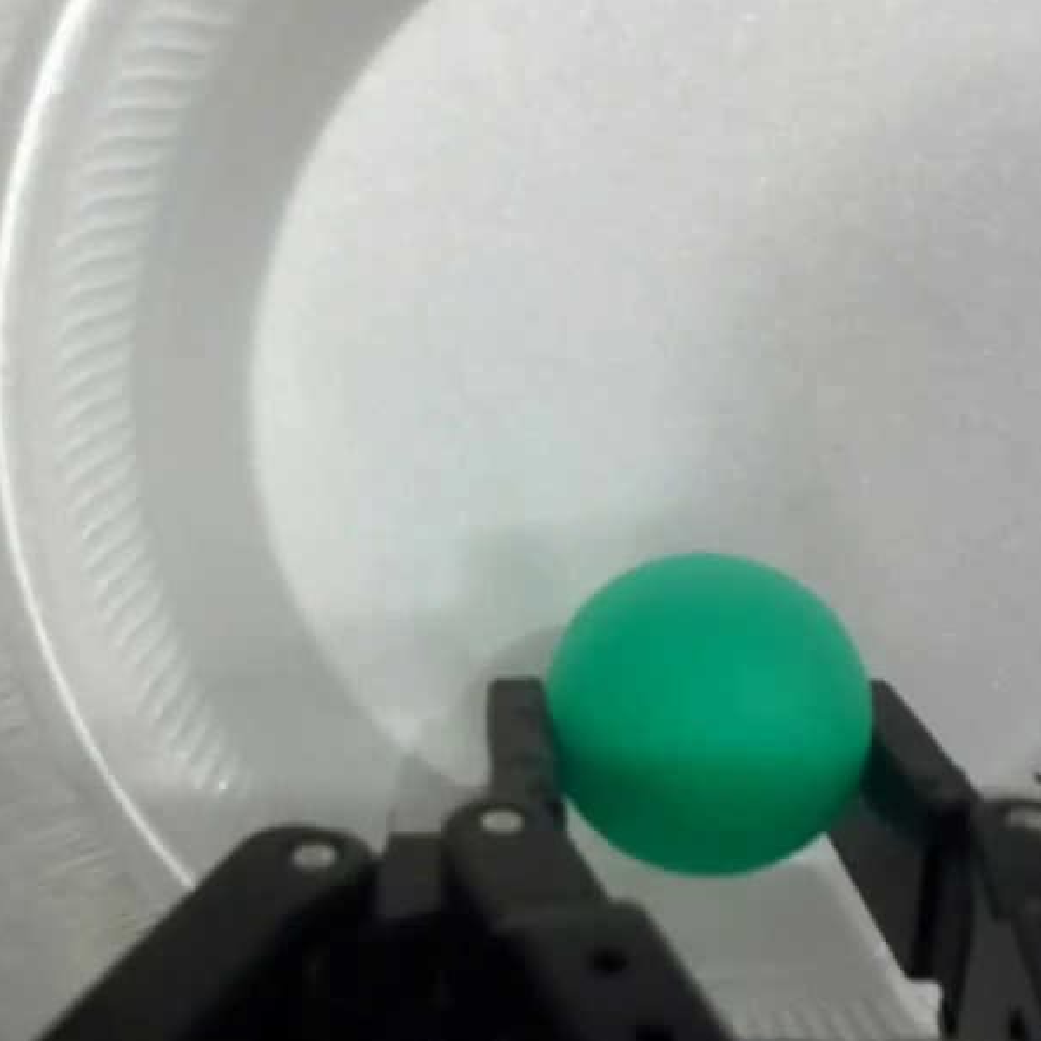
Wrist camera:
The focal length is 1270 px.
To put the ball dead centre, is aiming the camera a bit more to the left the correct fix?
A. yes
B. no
B.
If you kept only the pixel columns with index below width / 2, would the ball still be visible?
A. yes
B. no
B.
